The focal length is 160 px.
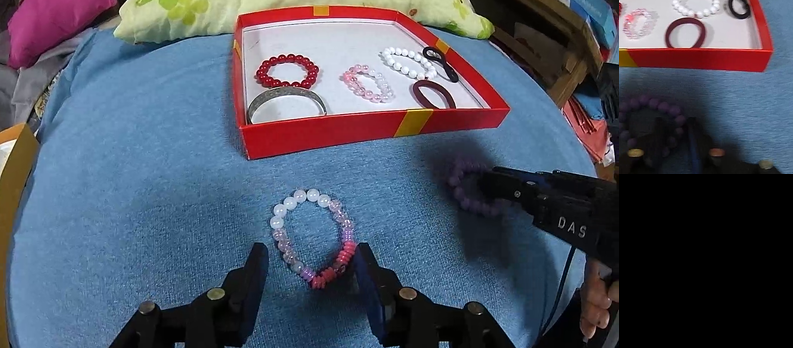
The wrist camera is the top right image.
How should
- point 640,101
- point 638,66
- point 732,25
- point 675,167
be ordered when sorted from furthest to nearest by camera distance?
point 732,25
point 638,66
point 640,101
point 675,167

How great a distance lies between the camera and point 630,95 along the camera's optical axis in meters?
0.14

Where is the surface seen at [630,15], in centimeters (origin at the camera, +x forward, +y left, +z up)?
(18.4, 9.8, 9.7)

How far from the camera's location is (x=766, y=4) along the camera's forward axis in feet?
0.68

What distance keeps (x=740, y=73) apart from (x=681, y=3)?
0.13 m

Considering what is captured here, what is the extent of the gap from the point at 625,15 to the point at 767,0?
0.22m

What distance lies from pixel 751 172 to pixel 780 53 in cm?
13.1

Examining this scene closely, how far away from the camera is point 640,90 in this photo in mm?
140

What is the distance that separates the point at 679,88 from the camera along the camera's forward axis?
14.1 centimetres

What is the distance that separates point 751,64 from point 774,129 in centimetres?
5.9

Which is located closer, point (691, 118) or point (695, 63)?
point (691, 118)

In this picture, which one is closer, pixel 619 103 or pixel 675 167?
pixel 675 167

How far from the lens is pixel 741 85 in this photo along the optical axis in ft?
0.47

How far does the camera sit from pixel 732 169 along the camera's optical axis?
0.230 feet

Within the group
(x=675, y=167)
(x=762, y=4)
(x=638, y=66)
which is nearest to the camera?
(x=675, y=167)

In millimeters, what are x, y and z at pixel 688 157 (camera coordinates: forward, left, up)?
(113, 11, -53)

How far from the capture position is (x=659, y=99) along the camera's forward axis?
13.4 cm

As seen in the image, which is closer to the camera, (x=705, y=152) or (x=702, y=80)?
(x=705, y=152)

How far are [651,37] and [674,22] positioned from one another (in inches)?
1.22

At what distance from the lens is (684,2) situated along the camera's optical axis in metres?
0.20

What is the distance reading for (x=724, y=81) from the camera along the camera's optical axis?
0.14m

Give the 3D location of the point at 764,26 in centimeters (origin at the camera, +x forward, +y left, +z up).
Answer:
(14.4, -6.0, 5.8)
